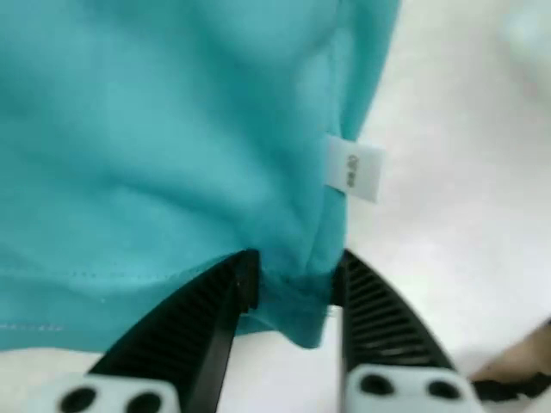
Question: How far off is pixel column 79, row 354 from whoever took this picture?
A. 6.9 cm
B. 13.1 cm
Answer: B

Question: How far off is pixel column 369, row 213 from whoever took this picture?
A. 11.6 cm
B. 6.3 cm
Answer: A

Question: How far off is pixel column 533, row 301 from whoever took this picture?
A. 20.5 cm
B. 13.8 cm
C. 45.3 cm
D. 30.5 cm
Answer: B

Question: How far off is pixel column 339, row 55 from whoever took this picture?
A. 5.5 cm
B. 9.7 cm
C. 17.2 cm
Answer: B

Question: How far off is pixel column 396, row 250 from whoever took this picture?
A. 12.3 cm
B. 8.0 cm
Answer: A

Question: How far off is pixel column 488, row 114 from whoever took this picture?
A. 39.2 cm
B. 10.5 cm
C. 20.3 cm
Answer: B

